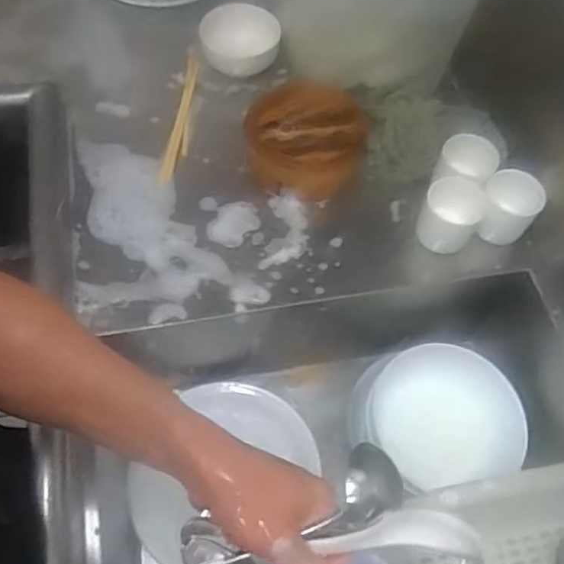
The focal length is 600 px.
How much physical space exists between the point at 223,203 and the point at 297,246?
11.2cm

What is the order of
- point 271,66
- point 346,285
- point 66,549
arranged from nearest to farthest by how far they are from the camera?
point 66,549
point 346,285
point 271,66

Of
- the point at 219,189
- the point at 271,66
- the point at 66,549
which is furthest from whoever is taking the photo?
the point at 271,66

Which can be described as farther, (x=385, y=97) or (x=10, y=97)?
(x=385, y=97)

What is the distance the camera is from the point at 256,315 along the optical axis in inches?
26.74

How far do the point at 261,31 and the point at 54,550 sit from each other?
0.700 metres

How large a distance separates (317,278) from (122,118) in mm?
364

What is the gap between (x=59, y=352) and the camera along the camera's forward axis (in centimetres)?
40.2

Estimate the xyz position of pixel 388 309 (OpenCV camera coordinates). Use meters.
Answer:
(0.133, 0.035, 0.763)

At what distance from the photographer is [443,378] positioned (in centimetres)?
79.3

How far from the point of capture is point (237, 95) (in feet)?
2.769

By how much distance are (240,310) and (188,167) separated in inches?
8.76

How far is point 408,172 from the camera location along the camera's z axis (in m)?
0.779

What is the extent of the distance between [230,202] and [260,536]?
1.511 ft

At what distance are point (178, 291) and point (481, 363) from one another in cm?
39.4

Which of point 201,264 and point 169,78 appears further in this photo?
point 169,78

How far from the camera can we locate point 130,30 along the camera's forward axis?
933 millimetres

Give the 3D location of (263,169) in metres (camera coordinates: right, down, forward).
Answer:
(-0.023, -0.140, 0.748)

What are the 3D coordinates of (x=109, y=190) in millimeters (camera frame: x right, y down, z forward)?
(-215, -114, 747)

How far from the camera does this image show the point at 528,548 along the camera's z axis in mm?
620

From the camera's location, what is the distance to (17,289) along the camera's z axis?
16.61 inches

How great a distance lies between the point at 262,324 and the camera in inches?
27.60

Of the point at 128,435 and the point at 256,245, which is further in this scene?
the point at 256,245
